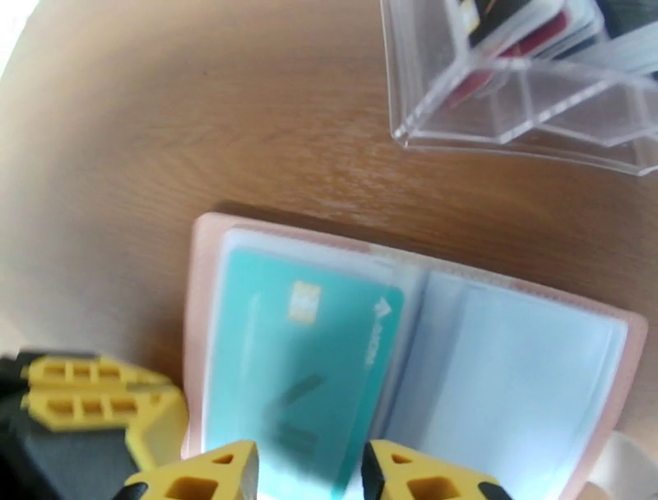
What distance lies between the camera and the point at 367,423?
0.100 metres

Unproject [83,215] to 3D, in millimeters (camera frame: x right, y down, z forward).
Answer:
(-122, -30, 143)

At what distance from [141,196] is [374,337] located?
0.109m

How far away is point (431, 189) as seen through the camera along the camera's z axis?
3.86 inches

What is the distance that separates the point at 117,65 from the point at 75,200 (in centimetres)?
7.8

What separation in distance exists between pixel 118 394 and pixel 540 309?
13.5cm

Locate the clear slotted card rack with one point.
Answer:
(510,107)

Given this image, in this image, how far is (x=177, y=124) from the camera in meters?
0.123

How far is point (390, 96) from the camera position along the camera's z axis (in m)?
0.099

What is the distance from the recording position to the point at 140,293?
132mm

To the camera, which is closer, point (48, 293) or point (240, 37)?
point (240, 37)

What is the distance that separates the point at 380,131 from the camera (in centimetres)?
10.1

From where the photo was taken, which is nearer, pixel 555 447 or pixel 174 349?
pixel 555 447

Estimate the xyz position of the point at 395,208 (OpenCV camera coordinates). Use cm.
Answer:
(2.2, -1.9, 10.2)

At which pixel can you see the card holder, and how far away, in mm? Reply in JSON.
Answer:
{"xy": [197, 271], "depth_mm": 122}

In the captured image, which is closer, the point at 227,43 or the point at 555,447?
the point at 555,447

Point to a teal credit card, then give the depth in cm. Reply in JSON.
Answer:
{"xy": [304, 362], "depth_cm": 10.4}

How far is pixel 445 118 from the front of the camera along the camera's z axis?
0.312 ft

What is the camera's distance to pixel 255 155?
0.373ft

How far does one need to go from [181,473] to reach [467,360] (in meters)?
0.084
